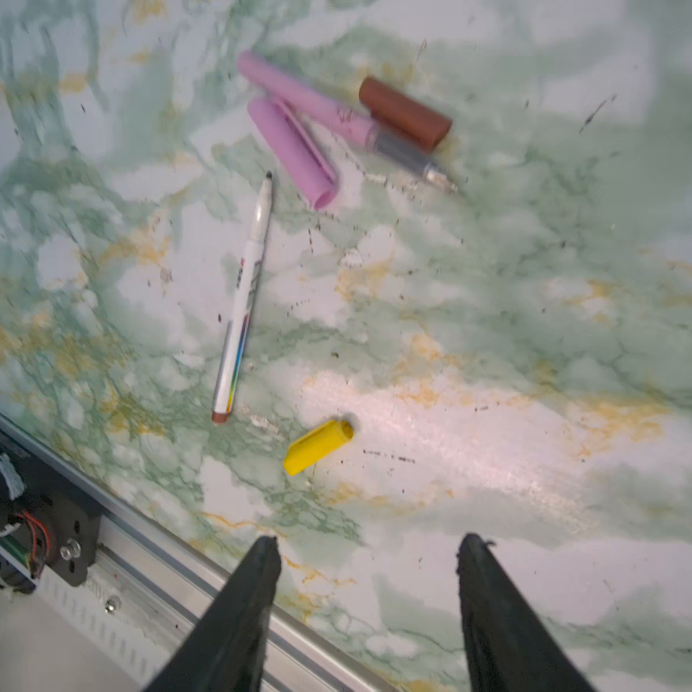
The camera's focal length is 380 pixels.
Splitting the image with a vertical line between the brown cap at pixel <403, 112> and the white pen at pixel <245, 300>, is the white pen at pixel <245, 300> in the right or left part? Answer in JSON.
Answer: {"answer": "left"}
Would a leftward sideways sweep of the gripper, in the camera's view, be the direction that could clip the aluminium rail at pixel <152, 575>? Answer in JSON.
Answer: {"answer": "yes"}
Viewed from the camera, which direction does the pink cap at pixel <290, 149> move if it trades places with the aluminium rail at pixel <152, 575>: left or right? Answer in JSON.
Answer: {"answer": "left"}
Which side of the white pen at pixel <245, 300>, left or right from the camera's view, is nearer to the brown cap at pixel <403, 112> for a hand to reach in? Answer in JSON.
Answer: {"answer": "right"}
